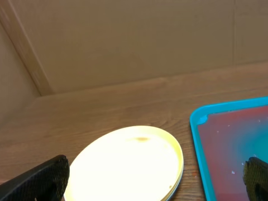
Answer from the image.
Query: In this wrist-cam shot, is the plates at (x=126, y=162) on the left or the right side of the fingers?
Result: left
